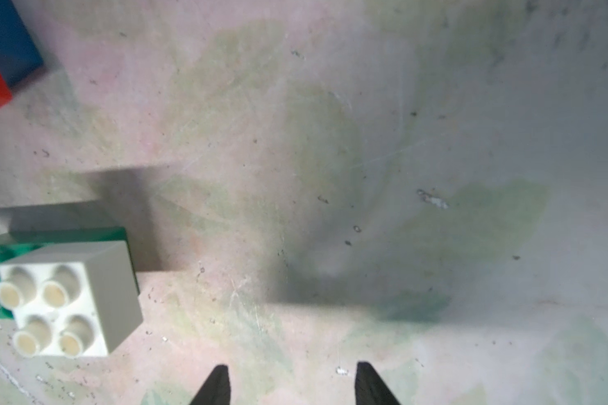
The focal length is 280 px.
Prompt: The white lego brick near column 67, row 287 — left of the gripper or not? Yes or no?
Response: yes

